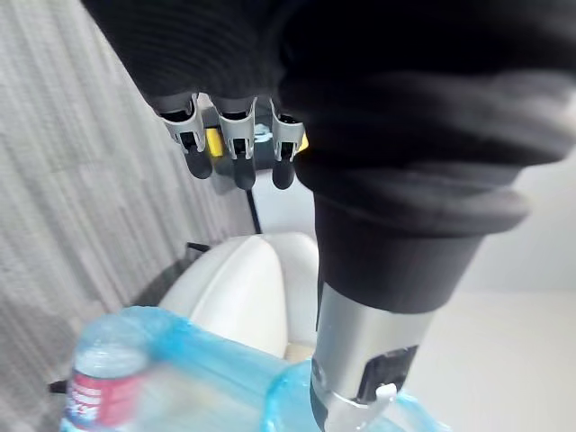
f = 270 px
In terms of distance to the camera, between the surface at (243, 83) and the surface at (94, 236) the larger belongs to the surface at (94, 236).
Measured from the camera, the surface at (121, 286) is 75 cm away.
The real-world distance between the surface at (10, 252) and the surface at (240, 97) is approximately 70 cm.
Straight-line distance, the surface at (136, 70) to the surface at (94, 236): 77 cm.
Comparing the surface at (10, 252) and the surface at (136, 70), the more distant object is the surface at (10, 252).
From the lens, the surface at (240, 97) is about 9 cm away.
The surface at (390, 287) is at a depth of 6 cm.
